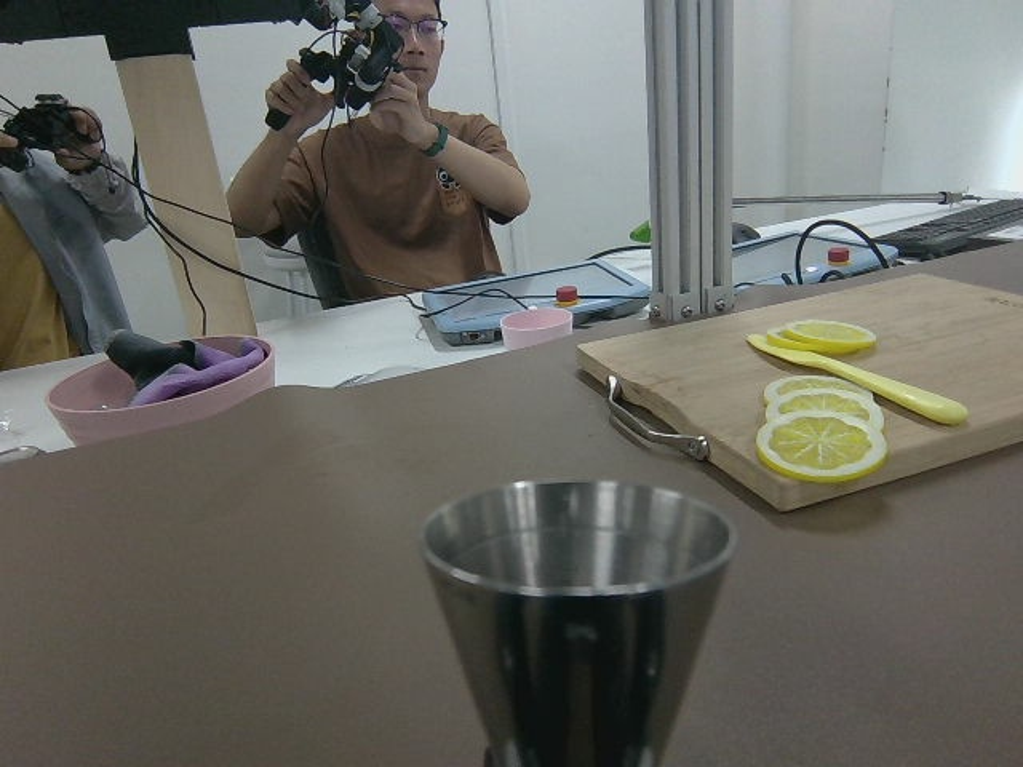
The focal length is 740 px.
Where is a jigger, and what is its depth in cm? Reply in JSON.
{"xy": [531, 560], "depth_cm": 21.3}
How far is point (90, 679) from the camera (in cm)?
29.1
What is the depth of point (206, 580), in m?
0.347
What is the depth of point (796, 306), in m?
0.588
